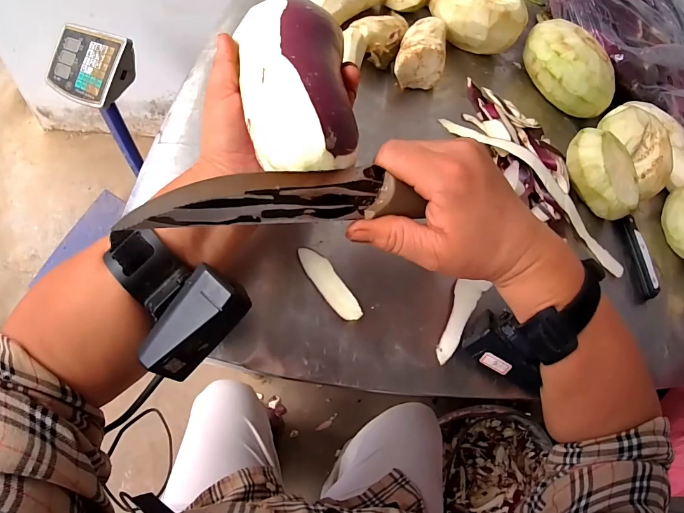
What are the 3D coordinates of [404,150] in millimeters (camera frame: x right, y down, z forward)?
(35, -57, 205)

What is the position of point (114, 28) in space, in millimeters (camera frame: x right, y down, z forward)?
(-620, -637, 809)

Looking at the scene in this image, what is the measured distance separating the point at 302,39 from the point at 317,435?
0.970 meters

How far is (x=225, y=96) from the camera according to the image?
8.70 inches

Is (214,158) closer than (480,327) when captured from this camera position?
Yes

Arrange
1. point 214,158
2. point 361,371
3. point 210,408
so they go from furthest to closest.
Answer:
1. point 210,408
2. point 361,371
3. point 214,158

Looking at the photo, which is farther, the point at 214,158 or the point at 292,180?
the point at 214,158

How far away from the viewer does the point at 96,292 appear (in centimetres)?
18.9

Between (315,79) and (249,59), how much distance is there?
5.5cm

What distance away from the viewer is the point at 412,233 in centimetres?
21.1

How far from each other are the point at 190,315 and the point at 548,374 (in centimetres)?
23.1

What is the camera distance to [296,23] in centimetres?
20.9

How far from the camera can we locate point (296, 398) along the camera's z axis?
99.3 centimetres

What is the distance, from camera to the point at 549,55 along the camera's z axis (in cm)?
39.1

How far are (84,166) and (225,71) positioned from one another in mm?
1371

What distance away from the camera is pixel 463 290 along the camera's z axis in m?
0.303

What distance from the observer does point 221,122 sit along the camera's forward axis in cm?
21.9

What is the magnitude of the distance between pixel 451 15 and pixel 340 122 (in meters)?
0.336

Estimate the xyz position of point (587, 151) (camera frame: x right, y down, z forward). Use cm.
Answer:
(25.7, -10.0, 33.3)

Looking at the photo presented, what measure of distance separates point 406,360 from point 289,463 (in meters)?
0.835

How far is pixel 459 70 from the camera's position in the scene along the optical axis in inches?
17.13

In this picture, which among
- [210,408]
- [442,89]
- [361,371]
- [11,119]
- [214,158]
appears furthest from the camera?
[11,119]

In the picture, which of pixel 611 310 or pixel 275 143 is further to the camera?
pixel 611 310
